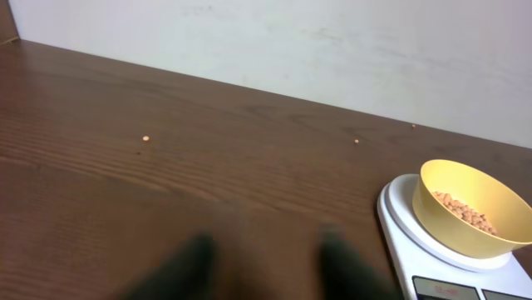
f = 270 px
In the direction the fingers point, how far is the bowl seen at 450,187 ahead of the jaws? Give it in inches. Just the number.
8.4
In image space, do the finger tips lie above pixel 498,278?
yes
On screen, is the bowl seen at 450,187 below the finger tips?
no
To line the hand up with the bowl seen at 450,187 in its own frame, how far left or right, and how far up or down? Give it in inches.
9.1 to the right, 4.7 down
